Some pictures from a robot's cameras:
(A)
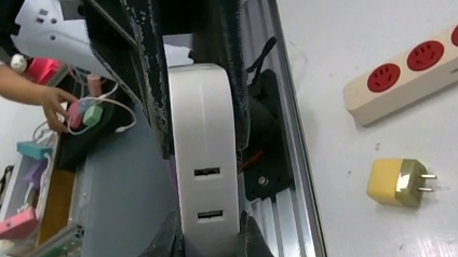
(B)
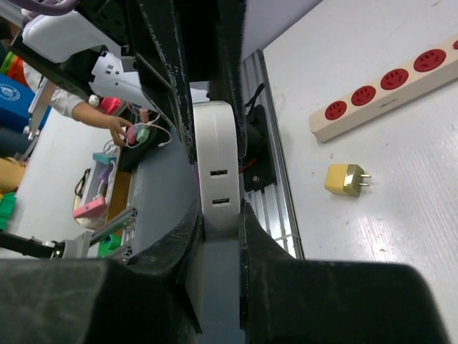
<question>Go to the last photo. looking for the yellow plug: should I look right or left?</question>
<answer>right</answer>
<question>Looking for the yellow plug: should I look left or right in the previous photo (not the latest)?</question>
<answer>right</answer>
